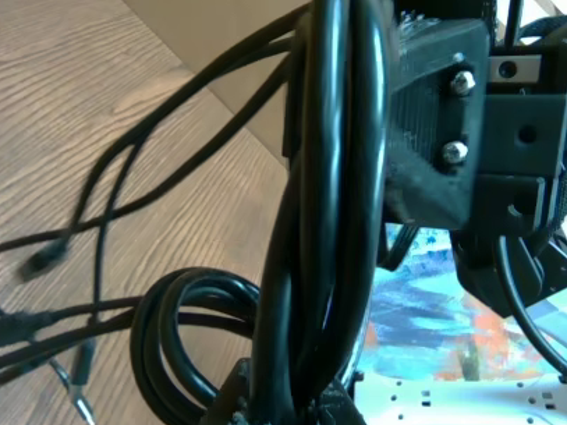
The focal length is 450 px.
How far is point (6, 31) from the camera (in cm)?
58.4
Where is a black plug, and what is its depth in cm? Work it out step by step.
Location: (45, 259)
Endpoints: (20, 276), (67, 244)
Size in the image = √((67 − 20)² + (276 − 244)²) = 57 px
True size ≈ 5.9 cm
Distance = focal length × true size / size in the image = 450 × 5.9 / 57 = 46.6 cm
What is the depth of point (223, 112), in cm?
87.4
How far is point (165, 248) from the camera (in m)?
0.596
